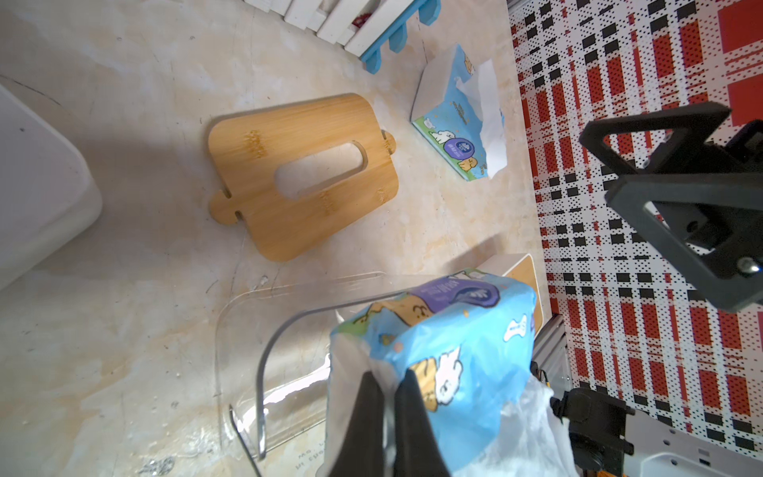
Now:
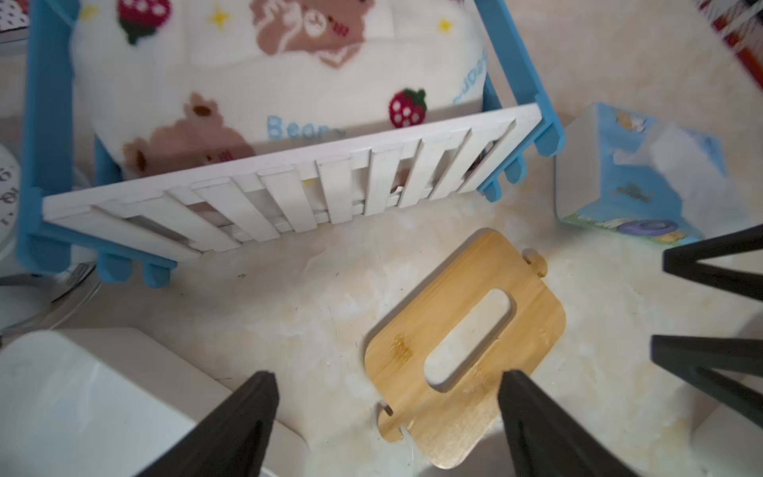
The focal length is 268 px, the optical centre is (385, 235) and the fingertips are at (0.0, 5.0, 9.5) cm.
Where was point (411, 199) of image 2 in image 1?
[300, 19]
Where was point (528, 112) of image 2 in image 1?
out of view
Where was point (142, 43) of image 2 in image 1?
out of view
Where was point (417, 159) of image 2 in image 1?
out of view
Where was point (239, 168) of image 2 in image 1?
out of view
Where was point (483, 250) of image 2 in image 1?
[352, 107]
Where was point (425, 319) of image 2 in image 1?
[287, 131]
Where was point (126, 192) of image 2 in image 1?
out of view
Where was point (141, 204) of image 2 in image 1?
out of view
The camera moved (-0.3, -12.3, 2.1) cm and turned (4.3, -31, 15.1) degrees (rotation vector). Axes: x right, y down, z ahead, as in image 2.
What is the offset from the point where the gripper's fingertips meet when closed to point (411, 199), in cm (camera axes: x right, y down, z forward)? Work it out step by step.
Match in image 1: (300, 19)
Lens distortion: small
Without the rotation = (300, 19) rotated by (-4.3, 31, -15.1) degrees = (402, 71)
Shift in y = 71 - 199 = -128 px
Pixels from centre = 71 - 235 = -164 px
Depth = (focal length · move down - pixels from centre · move ahead) / shift = (268 · (-12.3) - (-164) · 2.1) / (-128) = (-3296.4 - (-344.4)) / (-128) = -2952 / (-128) = 23.1 cm
Right of the camera ≈ 2.2 cm
Down from the camera ≈ -2.9 cm
Offset = (right, down, depth) - fingertips = (2.2, -2.9, 23.1) - (0.0, 5.0, 9.5) = (2.2, -7.9, 13.6) cm
Between the fingers? no
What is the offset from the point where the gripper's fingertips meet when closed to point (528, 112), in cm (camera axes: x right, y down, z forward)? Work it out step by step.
Match in image 1: out of view, so can't triangulate
Estimated depth ≈ 17.0 cm
Right of the camera ≈ 9.1 cm
Down from the camera ≈ -7.3 cm
Offset = (right, down, depth) - fingertips = (9.1, -7.3, 17.0) - (0.0, 5.0, 9.5) = (9.1, -12.3, 7.5) cm
Between the fingers? no
